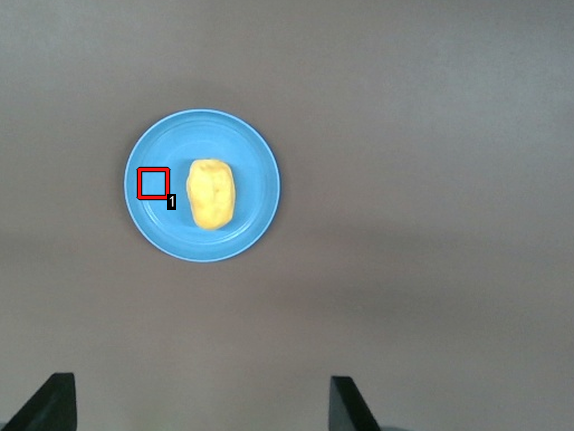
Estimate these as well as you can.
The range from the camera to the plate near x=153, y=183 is 0.570 m.
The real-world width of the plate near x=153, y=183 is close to 0.202 m.
